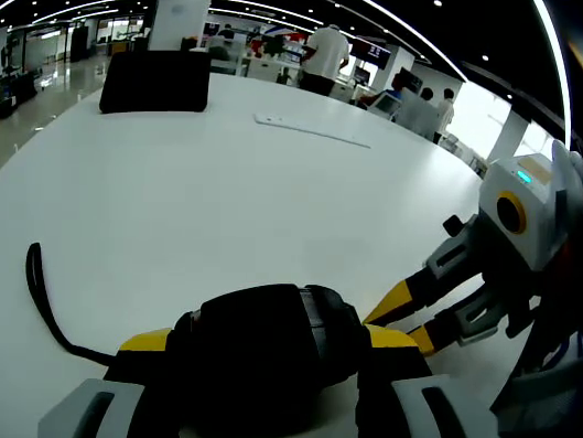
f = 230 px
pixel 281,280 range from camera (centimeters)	18
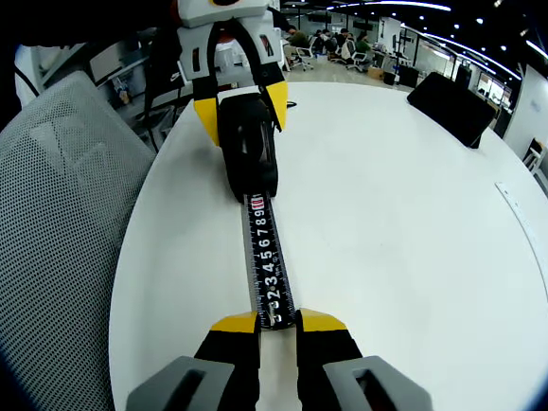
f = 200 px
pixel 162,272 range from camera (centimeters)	14
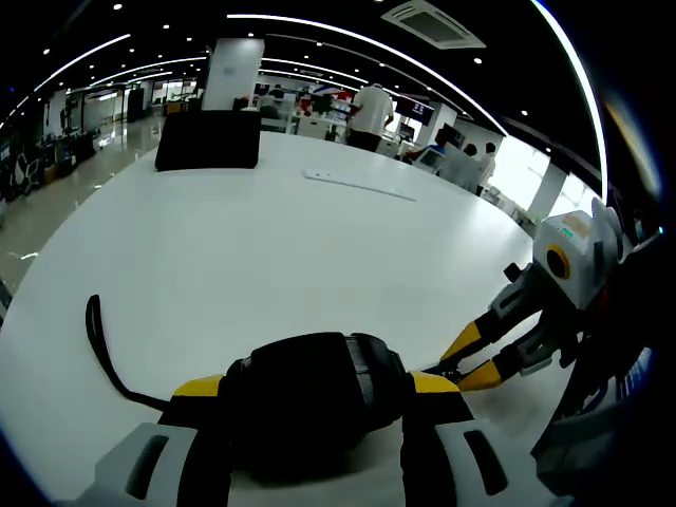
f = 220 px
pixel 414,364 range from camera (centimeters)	17
